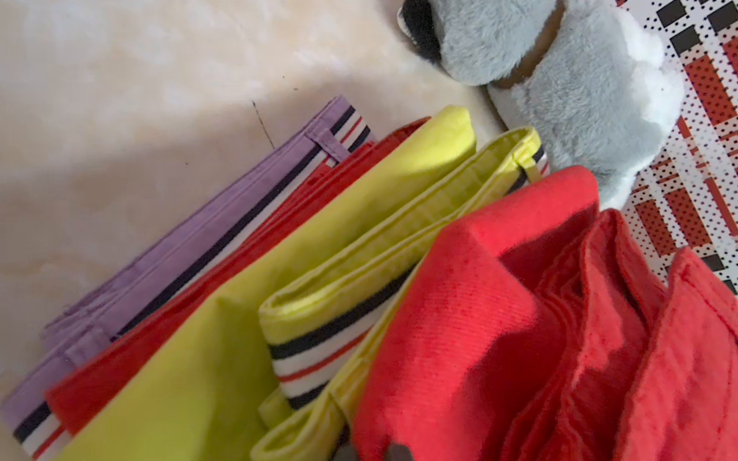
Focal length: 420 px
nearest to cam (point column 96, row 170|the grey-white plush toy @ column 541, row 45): point column 96, row 170
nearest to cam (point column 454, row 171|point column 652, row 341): point column 652, row 341
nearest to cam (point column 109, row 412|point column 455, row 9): point column 109, row 412
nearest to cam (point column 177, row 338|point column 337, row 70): point column 177, row 338
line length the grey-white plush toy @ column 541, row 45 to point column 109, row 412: 35.4 centimetres
